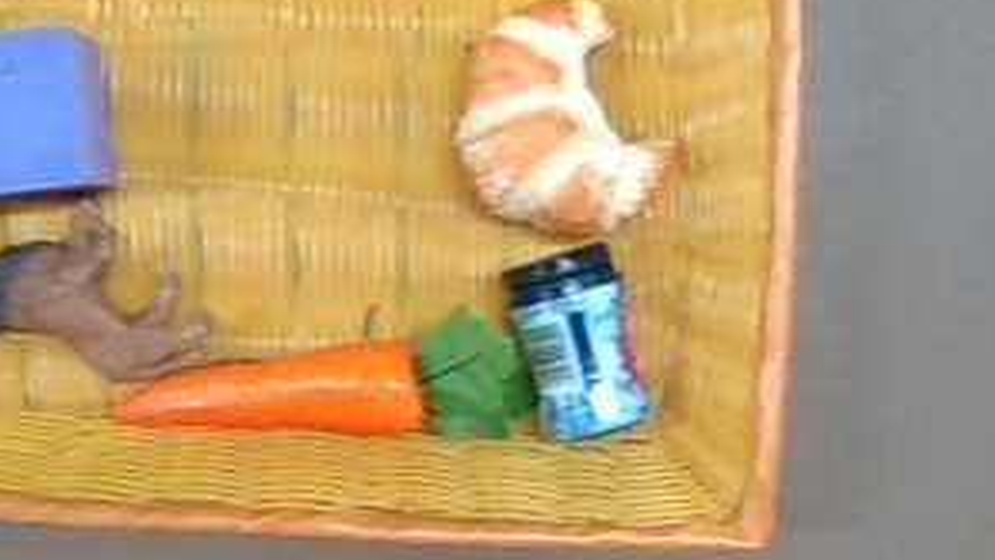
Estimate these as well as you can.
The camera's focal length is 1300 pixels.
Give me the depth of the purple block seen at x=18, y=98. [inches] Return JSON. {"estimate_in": 20.1}
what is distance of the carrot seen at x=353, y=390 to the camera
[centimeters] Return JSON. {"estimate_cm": 56.0}
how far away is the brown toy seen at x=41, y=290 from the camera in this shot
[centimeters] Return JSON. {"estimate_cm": 55.4}
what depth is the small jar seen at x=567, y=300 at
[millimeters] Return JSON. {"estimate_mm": 541}
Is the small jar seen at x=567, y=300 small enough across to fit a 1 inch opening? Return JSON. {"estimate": false}
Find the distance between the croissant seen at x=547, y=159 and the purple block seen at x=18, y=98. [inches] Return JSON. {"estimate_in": 8.3}
